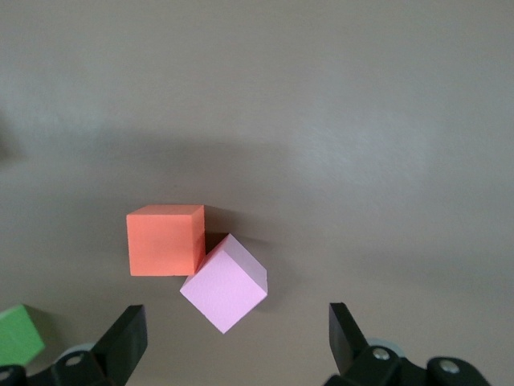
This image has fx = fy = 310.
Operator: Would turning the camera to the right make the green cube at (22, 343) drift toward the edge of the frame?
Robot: Yes.
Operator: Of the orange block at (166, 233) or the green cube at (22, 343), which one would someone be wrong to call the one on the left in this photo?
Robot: The orange block.
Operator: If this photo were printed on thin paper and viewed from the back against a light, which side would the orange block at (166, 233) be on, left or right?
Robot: Right.
